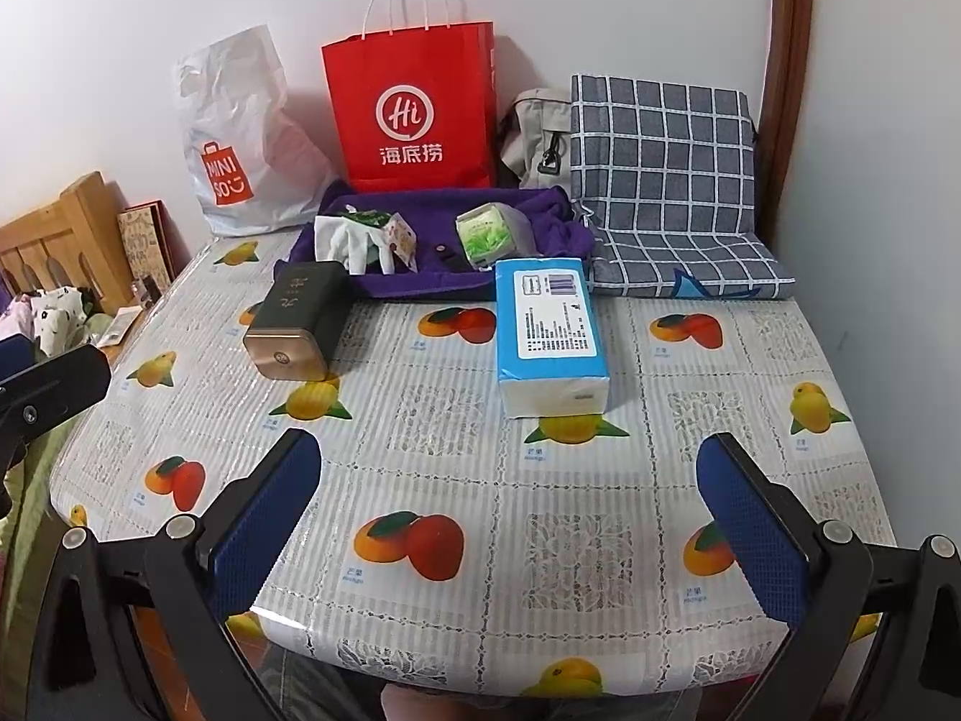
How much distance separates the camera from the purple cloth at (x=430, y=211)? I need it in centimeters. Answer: 63.9 centimeters.
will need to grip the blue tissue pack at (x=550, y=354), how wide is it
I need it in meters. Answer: 0.087 meters.
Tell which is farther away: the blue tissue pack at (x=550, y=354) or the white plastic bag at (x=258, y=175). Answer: The white plastic bag.
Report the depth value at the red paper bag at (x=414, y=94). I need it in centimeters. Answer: 55.7 centimeters.
